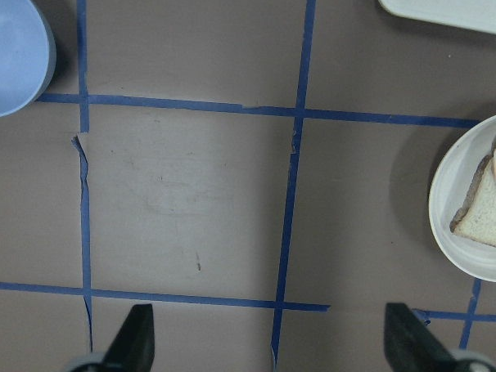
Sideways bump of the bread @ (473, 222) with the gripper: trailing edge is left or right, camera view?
left
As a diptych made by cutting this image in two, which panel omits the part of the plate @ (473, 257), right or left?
left
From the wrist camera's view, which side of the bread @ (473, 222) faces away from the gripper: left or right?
right
